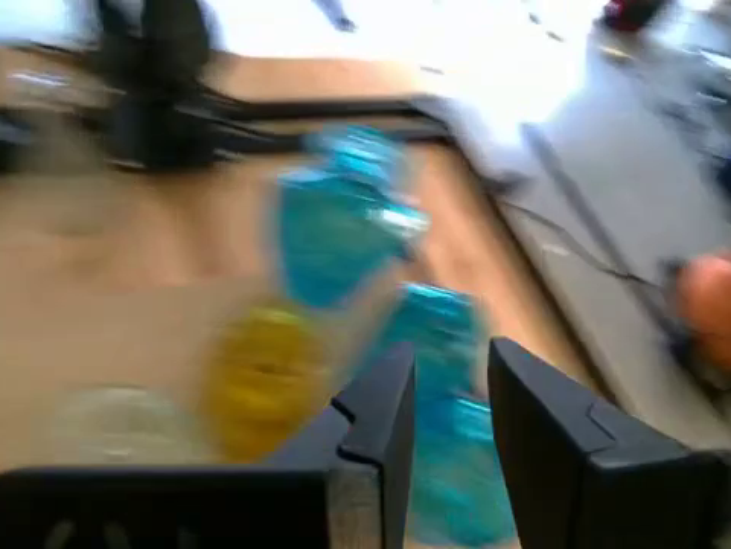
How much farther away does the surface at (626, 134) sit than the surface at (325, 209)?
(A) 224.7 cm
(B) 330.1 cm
(A)

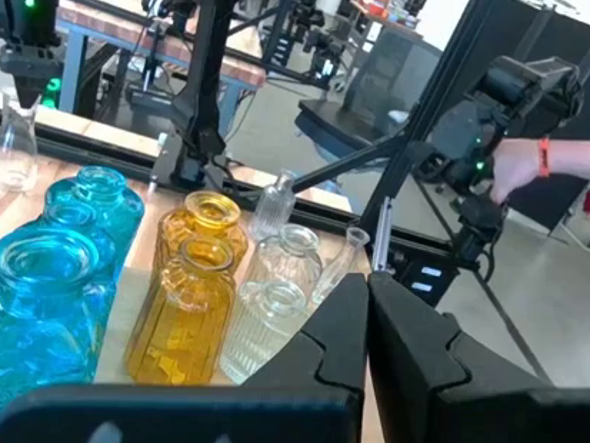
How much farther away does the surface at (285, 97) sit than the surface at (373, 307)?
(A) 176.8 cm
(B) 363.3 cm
(B)

